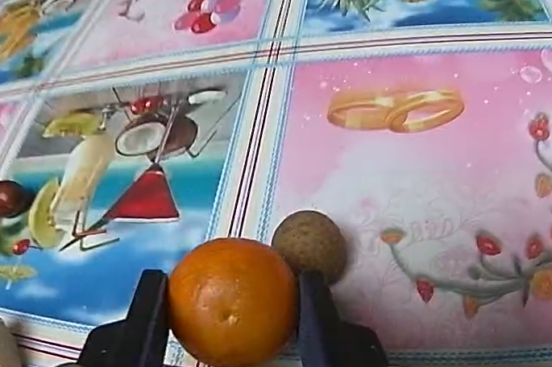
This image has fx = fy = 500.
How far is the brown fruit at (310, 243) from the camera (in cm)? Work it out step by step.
True span ≈ 2.3 cm
Edge pixels: (285, 218), (342, 274)
Span in the image = √((342 - 285)² + (274 - 218)²) = 80 px
Depth = focal length × true span / span in the image = 500 × 2.3 / 80 = 14.4 cm
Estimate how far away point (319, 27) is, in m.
0.223
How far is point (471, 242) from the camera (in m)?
0.135
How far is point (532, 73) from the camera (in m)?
0.166
